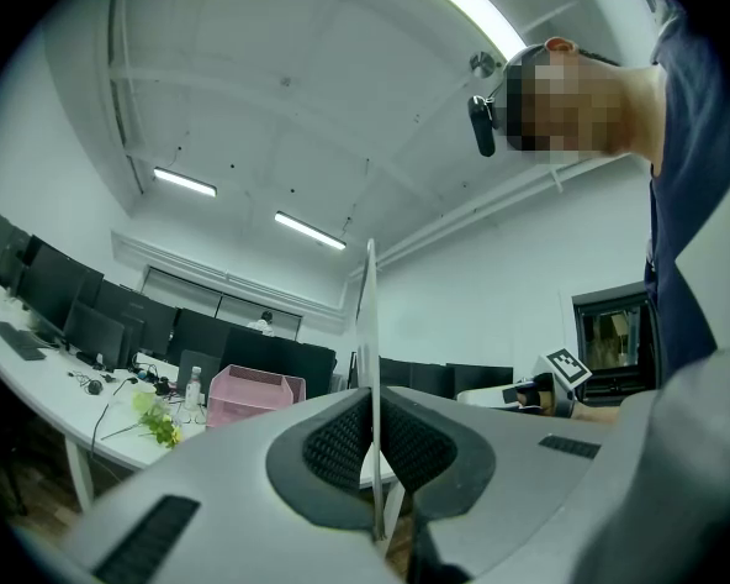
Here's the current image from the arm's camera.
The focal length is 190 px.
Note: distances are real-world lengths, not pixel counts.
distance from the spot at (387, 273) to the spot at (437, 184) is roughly 1.80 m
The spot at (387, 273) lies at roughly 3.52 m from the camera.
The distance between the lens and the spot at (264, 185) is 2.51 m.
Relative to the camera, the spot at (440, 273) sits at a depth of 2.46 m.
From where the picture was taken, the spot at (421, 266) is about 2.83 m away.
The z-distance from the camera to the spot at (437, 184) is 2.13 m.
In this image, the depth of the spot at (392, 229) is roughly 3.12 m.
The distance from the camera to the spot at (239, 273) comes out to 3.05 m.
